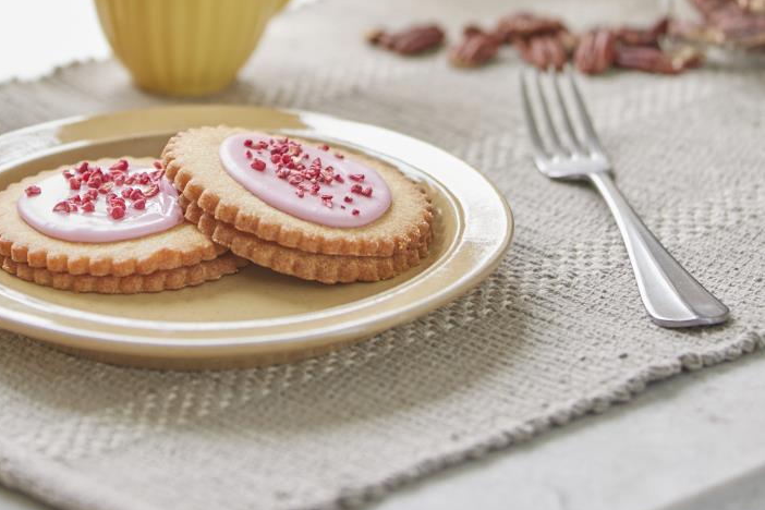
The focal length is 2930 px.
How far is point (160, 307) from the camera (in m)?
0.958
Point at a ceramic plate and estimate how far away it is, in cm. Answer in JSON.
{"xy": [206, 307], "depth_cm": 96.0}
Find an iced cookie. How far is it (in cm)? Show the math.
Location: (300, 204)
Edge pixels: (162, 161), (428, 241)
Span in pixels = √((428 - 162)² + (241 - 161)²) = 278 px
Physical span ≈ 9.2 cm
Distance from the camera = focal length · physical span / span in pixels = 2930 · 9.2 / 278 = 97.0 cm
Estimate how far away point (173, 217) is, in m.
0.974
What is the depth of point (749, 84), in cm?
116.5
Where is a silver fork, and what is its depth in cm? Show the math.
Location: (594, 166)
Edge pixels: (524, 71), (699, 325)
Span in pixels = √((699 - 524)² + (325 - 71)²) = 308 px
Physical span ≈ 11.3 cm
Distance from the camera = focal length · physical span / span in pixels = 2930 · 11.3 / 308 = 107.5 cm
